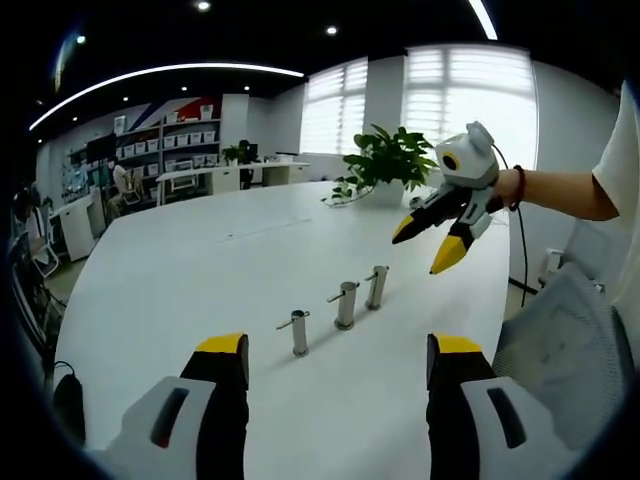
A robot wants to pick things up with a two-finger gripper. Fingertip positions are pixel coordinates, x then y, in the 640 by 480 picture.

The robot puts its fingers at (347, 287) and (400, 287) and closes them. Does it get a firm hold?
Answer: Yes

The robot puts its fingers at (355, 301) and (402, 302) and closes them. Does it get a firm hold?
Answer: No

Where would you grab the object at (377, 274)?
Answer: [[352, 286], [395, 287]]

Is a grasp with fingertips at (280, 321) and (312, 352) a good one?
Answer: Yes

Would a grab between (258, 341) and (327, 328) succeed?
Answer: Yes

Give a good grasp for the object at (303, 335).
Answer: [[283, 318], [319, 349]]

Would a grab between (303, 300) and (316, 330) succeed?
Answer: No

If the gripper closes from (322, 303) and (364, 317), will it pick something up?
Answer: Yes

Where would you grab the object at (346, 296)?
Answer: [[331, 295], [363, 313]]

